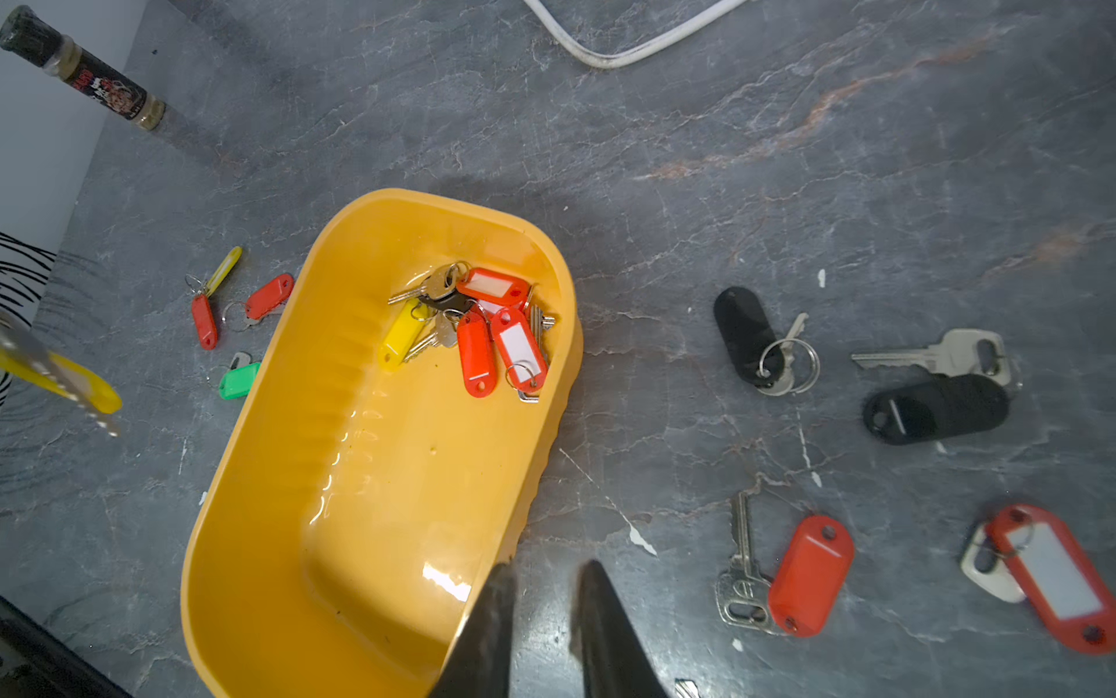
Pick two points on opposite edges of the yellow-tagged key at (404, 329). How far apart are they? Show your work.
Actual span ~ 4.8 cm
Edges: (382, 366), (422, 303)
Apparent span = sqrt((422 - 382)**2 + (366 - 303)**2) = 75 px
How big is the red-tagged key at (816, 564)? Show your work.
Actual span ~ 4.9 cm
Edges: (786, 630), (836, 521)
Apparent span = sqrt((836 - 786)**2 + (630 - 521)**2) = 120 px
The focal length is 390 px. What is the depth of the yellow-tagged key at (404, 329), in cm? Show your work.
Depth = focal length * actual span / apparent span = 390 * 4.8 / 75 = 25.0 cm
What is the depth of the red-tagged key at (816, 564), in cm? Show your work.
Depth = focal length * actual span / apparent span = 390 * 4.9 / 120 = 15.9 cm
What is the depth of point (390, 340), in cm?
26.2
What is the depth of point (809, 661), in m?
0.17
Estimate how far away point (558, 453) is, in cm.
21.9
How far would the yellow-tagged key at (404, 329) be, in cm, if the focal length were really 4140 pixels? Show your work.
Depth = focal length * actual span / apparent span = 4140 * 4.8 / 75 = 265.0 cm
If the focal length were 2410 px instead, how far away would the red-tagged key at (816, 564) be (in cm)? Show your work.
Depth = focal length * actual span / apparent span = 2410 * 4.9 / 120 = 98.4 cm
